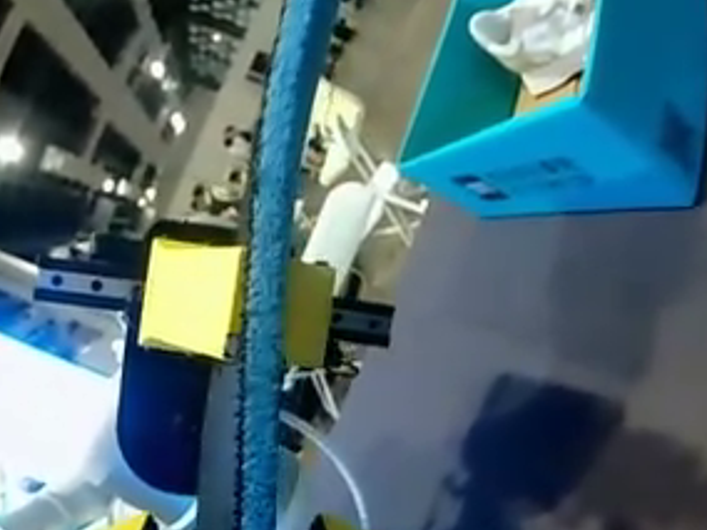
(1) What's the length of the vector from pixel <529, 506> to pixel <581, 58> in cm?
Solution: 46.5 cm.
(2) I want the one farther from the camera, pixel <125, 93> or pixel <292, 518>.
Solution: Pixel <125, 93>.
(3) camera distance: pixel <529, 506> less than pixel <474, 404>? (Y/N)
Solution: Y.
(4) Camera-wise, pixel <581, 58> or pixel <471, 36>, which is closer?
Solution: Pixel <581, 58>.
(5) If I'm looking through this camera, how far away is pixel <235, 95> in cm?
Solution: 690.9 cm.
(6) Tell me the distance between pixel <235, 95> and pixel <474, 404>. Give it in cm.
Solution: 705.1 cm.
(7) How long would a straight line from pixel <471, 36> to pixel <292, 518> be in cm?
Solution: 82.9 cm.
